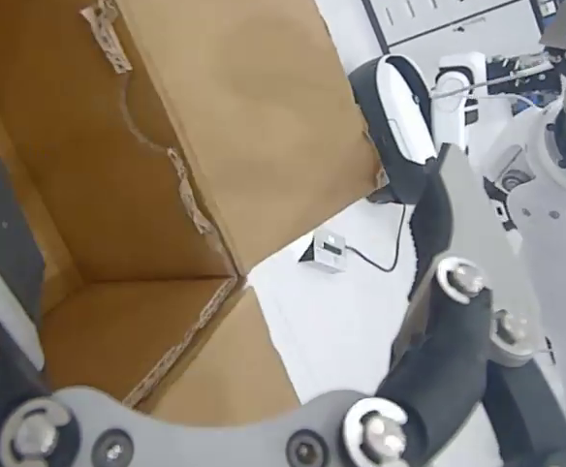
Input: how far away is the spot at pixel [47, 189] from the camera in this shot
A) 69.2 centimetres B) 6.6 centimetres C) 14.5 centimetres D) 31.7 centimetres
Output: D
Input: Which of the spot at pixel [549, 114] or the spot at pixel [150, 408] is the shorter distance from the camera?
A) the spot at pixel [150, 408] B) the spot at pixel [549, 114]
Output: A
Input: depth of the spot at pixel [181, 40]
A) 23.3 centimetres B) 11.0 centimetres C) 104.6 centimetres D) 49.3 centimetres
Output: A
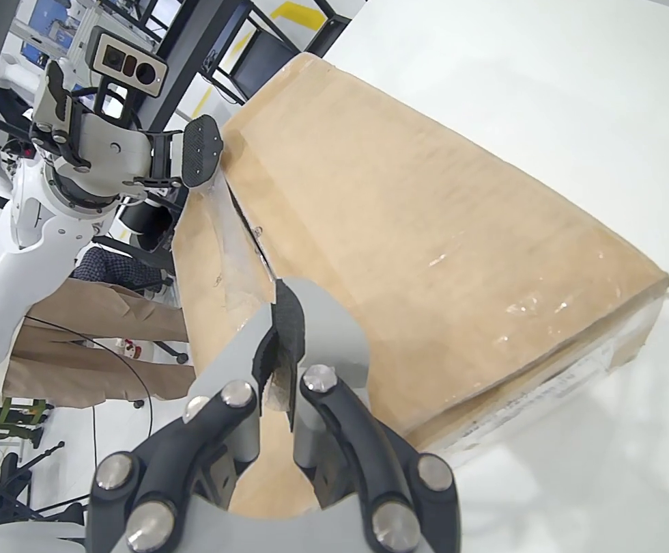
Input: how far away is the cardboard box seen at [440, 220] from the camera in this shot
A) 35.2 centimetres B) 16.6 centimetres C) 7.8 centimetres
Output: B
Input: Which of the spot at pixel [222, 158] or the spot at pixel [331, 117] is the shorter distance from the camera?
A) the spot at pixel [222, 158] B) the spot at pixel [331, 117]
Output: B
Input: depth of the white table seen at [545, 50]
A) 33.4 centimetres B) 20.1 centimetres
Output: A
